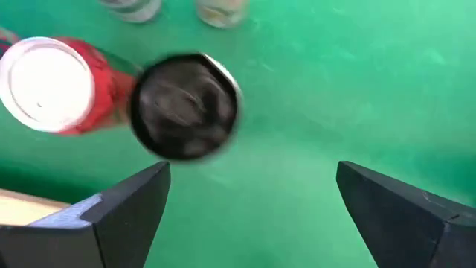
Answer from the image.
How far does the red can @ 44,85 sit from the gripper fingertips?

around 14.0 centimetres

